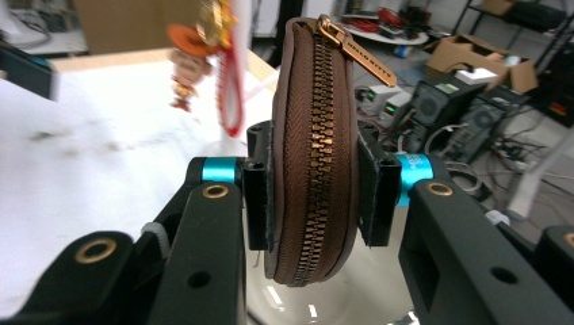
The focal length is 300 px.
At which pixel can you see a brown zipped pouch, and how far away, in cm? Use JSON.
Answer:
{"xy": [312, 156], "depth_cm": 9.5}

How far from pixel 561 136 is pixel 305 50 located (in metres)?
2.411

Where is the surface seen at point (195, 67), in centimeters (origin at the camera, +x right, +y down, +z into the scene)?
(-7.0, -7.4, 22.7)

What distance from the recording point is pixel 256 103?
41.5 cm

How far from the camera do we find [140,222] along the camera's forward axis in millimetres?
248

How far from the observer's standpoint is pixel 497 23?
2.465 m

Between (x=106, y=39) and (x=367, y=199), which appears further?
(x=106, y=39)

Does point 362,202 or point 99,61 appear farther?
point 99,61

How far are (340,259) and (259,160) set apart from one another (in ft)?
0.157

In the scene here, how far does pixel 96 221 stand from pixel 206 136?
14.5 centimetres

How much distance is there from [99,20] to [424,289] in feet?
5.327

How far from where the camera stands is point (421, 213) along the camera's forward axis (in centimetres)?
7.2

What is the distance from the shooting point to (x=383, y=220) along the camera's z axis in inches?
3.61

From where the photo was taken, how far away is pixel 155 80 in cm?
42.3

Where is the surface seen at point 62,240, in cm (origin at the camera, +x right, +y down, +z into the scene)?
(-17.4, 6.1, 22.7)

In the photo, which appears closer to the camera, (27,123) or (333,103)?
(333,103)

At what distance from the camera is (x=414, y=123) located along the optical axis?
1.371m

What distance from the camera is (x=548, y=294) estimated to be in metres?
0.047
